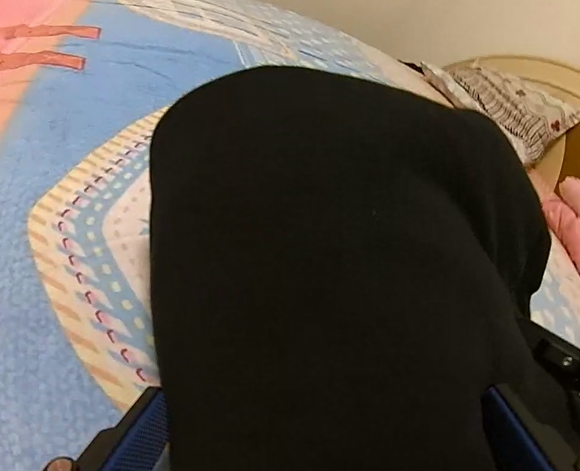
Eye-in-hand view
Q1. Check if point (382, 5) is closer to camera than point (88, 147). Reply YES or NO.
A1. NO

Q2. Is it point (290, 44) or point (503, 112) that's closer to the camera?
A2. point (290, 44)

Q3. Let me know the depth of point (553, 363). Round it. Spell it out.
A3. seventeen centimetres

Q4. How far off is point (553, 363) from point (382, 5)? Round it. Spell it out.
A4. one hundred ninety-nine centimetres

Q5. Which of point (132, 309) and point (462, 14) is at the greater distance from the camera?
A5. point (462, 14)

